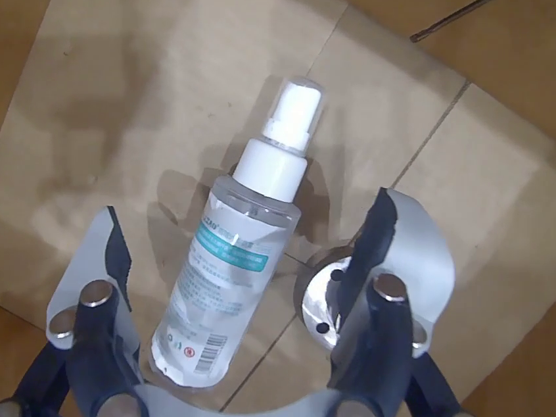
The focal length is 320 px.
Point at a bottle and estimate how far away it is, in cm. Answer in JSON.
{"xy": [248, 221], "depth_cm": 11.5}
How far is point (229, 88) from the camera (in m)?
0.141
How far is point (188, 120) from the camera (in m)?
0.145
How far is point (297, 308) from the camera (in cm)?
16.3
